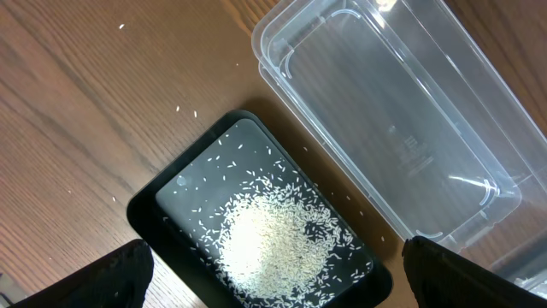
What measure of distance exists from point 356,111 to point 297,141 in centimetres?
7.6

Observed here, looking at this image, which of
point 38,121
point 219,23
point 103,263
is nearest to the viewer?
point 103,263

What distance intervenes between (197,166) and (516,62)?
1.258ft

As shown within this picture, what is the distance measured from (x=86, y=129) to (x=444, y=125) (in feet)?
1.40

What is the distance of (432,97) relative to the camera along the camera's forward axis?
0.32 meters

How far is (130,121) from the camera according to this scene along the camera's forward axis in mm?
334

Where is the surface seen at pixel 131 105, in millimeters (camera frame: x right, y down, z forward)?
(-173, -59, 332)

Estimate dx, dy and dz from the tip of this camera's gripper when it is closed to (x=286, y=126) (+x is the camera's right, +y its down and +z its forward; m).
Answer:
(0.014, -0.067, 0.232)

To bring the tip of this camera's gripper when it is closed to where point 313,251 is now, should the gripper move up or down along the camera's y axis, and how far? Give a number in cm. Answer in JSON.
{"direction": "down", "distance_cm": 8.6}

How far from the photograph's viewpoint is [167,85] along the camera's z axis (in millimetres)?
327

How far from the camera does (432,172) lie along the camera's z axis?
32.7 cm

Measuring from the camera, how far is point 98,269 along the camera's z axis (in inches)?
2.78

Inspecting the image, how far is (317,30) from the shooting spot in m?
0.31

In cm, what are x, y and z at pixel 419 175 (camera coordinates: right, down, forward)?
(17.1, 2.5, 32.8)

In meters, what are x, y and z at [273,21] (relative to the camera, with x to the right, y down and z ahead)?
(-0.001, -0.149, 0.312)

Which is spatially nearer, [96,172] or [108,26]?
[108,26]

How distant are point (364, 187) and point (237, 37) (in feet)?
0.76

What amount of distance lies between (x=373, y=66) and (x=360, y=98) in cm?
3.9

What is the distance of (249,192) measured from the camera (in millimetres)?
338

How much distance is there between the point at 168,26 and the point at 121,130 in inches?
5.36

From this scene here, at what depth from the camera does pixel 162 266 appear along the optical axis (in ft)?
1.18

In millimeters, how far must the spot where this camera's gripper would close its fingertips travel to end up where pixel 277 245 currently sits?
263

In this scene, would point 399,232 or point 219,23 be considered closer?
point 219,23

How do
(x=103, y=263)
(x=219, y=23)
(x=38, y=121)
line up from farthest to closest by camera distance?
(x=38, y=121), (x=219, y=23), (x=103, y=263)

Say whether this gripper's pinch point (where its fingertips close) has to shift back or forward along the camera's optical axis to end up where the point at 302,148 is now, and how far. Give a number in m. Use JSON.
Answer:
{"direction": "forward", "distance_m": 0.235}

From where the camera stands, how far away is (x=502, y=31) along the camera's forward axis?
0.30 meters

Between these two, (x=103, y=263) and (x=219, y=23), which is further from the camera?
(x=219, y=23)
